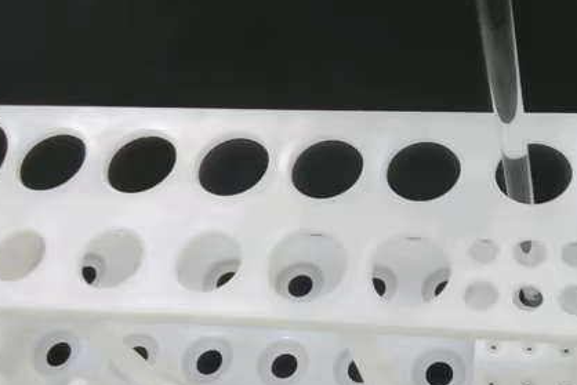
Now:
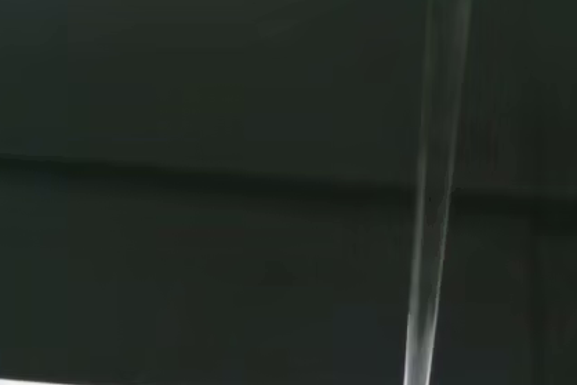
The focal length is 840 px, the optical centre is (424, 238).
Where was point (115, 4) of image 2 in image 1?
out of view
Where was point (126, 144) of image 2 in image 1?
out of view
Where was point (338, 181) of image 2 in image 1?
out of view
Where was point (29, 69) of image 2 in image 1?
out of view
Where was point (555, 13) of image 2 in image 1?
out of view
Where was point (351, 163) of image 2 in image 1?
out of view
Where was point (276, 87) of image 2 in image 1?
out of view
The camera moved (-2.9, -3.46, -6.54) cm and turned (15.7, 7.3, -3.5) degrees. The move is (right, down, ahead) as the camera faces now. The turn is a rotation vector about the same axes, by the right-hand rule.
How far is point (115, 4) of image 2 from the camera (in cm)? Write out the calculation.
In image 1: out of view, so can't triangulate
Depth by eye ≈ 67.7 cm
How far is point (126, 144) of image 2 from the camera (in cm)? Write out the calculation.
In image 1: out of view, so can't triangulate
Depth by eye ≈ 55.5 cm
